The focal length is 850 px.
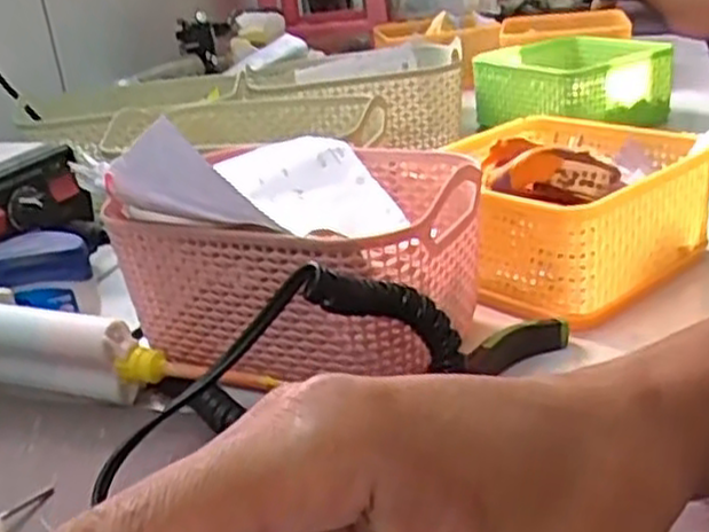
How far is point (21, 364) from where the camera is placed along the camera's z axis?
1.320 feet

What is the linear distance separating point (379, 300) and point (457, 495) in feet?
0.570

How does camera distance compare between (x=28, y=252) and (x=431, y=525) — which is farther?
(x=28, y=252)

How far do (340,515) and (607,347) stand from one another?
27.9 cm

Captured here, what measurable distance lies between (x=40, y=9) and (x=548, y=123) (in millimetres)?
501

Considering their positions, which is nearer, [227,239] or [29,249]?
[227,239]

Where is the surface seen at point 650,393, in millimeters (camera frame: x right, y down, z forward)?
(69, 30, 197)

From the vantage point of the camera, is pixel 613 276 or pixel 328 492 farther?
pixel 613 276

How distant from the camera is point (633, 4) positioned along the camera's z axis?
1.300 metres

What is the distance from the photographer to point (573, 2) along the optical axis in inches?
57.39

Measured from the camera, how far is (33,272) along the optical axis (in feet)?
1.462

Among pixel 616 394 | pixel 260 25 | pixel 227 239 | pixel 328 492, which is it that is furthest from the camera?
pixel 260 25

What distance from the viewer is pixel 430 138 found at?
656 mm

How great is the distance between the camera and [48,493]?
13.27 inches

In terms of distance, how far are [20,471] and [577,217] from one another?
0.873ft

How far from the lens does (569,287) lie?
0.406 meters

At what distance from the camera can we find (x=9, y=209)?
507 mm

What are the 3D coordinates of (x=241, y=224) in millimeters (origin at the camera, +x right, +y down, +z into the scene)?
(-46, -17, 348)

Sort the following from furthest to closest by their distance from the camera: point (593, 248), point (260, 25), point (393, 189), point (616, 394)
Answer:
point (260, 25)
point (393, 189)
point (593, 248)
point (616, 394)

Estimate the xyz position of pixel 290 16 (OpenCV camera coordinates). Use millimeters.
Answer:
(-89, -347, 1193)

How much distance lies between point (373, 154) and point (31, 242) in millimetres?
189

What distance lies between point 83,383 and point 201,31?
0.599 meters

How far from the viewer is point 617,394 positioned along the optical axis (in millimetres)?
193
